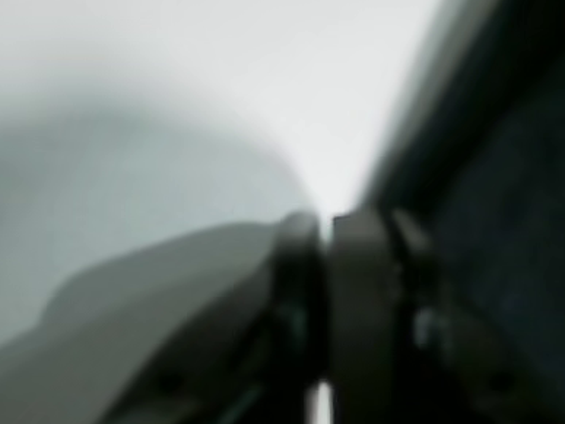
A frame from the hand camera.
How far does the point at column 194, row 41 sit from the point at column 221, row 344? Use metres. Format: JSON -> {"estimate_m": 0.06}
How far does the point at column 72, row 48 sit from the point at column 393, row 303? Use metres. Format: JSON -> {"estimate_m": 0.06}
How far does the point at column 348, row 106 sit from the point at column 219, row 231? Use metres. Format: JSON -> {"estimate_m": 0.03}
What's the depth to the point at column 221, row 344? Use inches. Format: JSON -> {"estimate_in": 4}
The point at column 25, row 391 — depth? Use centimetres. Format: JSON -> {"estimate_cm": 12}
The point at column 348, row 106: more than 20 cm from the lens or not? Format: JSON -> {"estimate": false}
